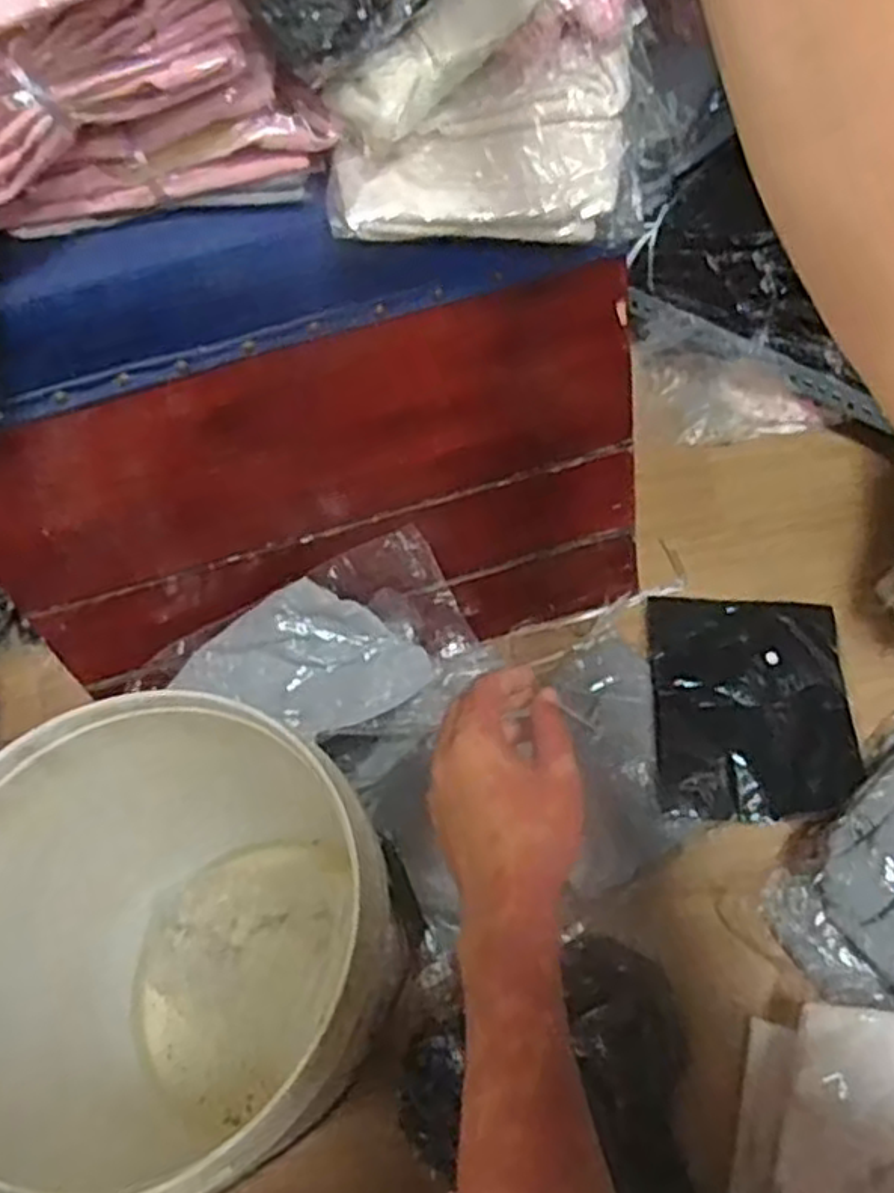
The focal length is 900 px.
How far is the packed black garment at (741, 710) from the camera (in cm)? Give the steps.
Edge pixels: (753, 600), (753, 823)
True size ≈ 23.6 cm
Size in pixels = 823 - 600 = 223 px
Distance = focal length * true size / size in pixels = 900 * 23.6 / 223 = 95.2 cm
